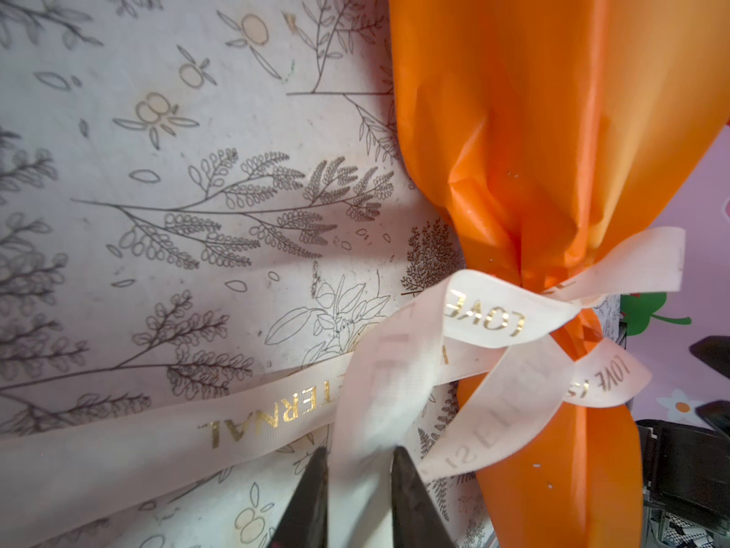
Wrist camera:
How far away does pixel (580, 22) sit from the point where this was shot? The depth is 79 mm.
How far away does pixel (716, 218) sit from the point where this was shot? The depth is 498 mm.
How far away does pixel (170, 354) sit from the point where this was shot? The depth is 88 mm.
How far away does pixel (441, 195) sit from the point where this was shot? The depth is 135 mm.
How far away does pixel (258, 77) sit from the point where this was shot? The depth is 103 mm.
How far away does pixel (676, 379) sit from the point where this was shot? The depth is 564 mm.
